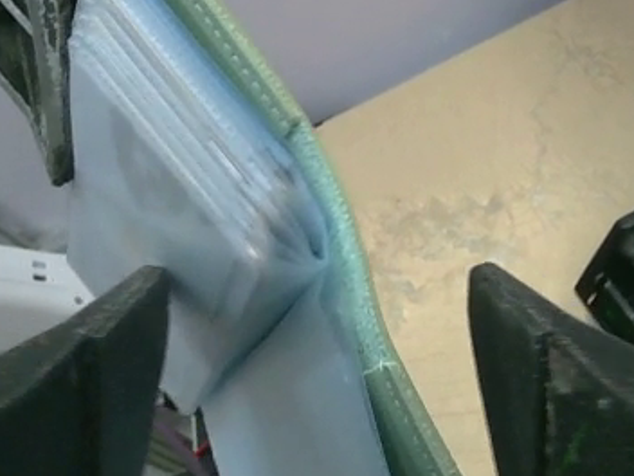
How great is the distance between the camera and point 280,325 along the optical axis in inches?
5.25

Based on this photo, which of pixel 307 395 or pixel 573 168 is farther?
pixel 573 168

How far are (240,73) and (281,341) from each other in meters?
0.05

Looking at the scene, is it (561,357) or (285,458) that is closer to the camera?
(561,357)

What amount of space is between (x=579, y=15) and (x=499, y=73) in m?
0.09

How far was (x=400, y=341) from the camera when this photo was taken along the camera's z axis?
54.2 cm

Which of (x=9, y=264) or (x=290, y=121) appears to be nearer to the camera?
(x=290, y=121)

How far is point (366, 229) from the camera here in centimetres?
61.5

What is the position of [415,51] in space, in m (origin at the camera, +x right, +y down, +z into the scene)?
(0.099, -0.188, 0.706)

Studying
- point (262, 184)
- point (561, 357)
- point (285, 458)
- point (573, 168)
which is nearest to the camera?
point (561, 357)

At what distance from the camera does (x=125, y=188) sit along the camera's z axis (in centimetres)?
14.3

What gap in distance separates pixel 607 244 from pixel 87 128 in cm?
37.2

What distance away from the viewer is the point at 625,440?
0.07 meters

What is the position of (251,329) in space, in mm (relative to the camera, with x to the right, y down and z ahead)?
(-12, 17, 135)

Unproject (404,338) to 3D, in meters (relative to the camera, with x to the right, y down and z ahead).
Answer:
(0.066, 0.076, 0.543)

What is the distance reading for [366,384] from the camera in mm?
109

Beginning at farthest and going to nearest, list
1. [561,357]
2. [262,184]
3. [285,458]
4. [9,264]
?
[9,264], [285,458], [262,184], [561,357]

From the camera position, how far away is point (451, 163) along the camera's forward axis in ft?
2.00

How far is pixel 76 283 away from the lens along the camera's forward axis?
440 millimetres

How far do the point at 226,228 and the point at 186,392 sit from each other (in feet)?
0.22

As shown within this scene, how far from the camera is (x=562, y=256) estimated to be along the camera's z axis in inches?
20.38

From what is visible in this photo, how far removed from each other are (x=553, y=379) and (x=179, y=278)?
77 mm

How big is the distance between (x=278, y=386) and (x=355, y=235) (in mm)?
40
